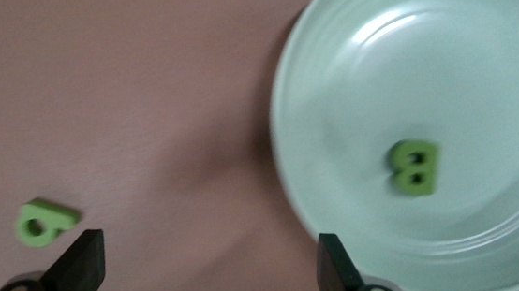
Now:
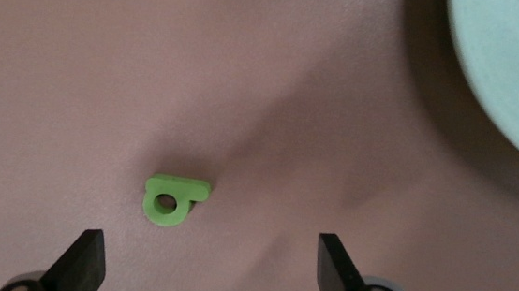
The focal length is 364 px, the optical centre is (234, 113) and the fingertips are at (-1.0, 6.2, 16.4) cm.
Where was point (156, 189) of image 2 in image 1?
[30, 214]
